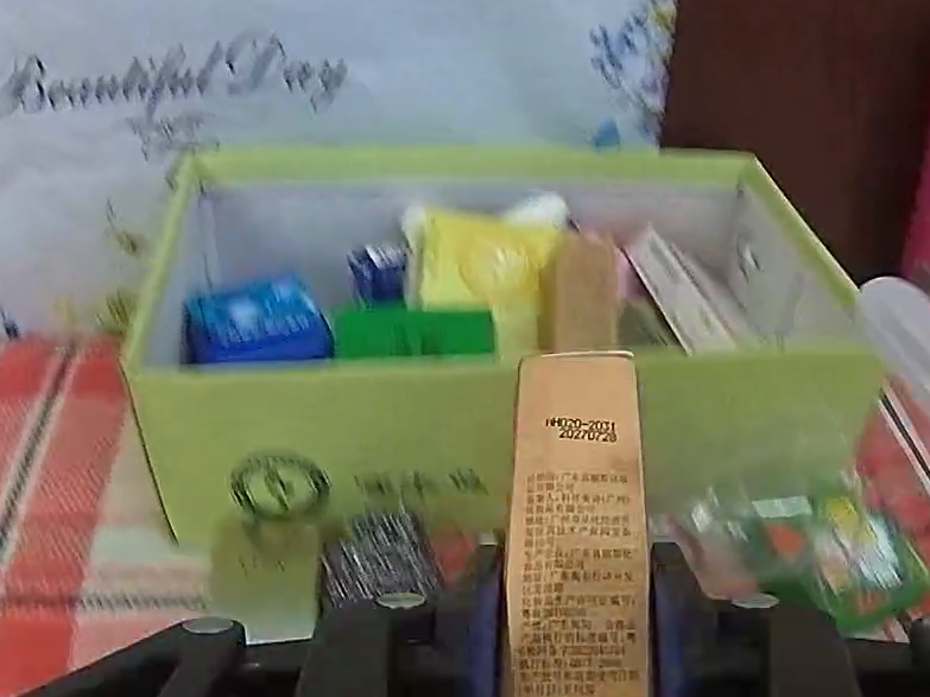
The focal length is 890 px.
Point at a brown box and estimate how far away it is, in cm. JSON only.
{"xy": [573, 689], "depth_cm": 12.1}
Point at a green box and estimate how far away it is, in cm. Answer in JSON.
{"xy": [242, 443], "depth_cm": 28.0}
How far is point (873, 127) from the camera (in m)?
0.46
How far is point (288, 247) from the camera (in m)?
0.41
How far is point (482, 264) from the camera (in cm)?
36.1
